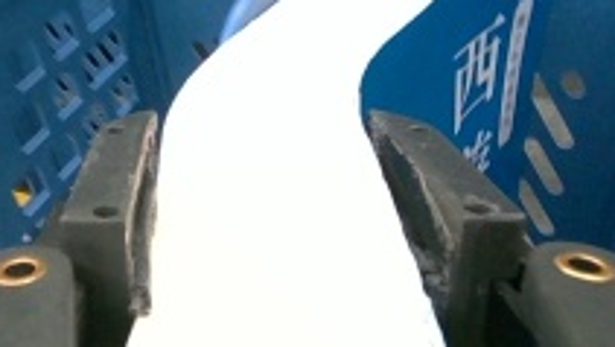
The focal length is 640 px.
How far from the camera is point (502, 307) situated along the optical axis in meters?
0.075

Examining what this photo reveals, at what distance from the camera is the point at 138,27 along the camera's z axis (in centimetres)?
22.3

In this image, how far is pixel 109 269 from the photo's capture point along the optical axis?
7.2 cm

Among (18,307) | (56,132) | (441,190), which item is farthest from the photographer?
(56,132)

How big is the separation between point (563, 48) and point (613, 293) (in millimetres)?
143

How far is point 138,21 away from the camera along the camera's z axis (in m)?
0.222

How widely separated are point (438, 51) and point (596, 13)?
0.065 m

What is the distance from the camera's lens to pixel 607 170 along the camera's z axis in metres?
0.213

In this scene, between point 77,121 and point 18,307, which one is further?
point 77,121

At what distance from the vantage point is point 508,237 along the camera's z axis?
76 millimetres

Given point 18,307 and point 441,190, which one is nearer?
point 18,307

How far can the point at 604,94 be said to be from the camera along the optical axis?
0.200 m

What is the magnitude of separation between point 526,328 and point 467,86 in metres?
0.112

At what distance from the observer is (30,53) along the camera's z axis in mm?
176

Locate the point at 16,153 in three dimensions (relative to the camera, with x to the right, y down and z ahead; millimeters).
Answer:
(-86, -6, 178)

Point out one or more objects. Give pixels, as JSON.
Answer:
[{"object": "blue-covered book", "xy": [287, 246]}]

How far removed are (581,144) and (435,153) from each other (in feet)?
0.453

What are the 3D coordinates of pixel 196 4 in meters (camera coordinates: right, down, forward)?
(-0.040, -0.061, 0.220)
